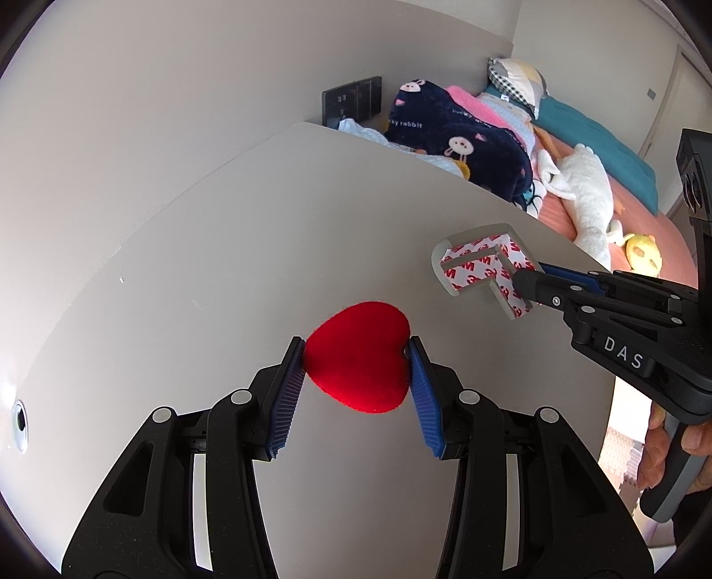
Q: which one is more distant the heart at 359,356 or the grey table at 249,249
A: grey table
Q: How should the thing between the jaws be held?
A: Gently by its sides, without squashing it.
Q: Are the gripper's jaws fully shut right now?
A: No, they're partly open around an object.
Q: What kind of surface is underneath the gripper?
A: It's a plain, smooth, light grey tabletop.
